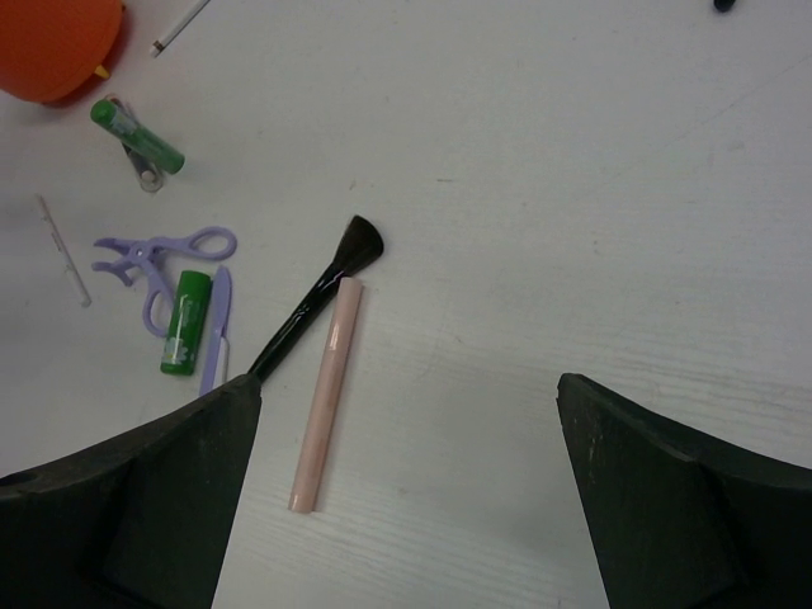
Is the claim 'the green tube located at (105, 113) is not on the left side of the photo' correct? no
If this photo were printed on thin paper and viewed from the back against a light, which side would the green tube be on, left or right? right
